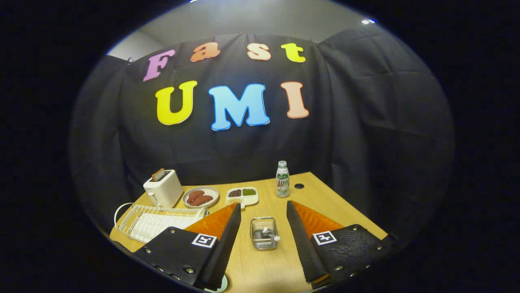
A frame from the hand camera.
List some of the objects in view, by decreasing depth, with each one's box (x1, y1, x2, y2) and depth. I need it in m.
- pink letter I: [281, 82, 309, 119], 0.817 m
- blue letter M: [208, 84, 270, 131], 0.744 m
- white plate: [182, 186, 219, 208], 0.664 m
- yellow letter U: [156, 81, 197, 125], 0.645 m
- white divided tray: [226, 187, 259, 209], 0.583 m
- reddish brown sausage: [191, 195, 213, 206], 0.570 m
- white plastic bottle: [276, 161, 289, 198], 0.569 m
- bread slice: [152, 168, 165, 181], 0.486 m
- white toaster: [143, 170, 183, 208], 0.470 m

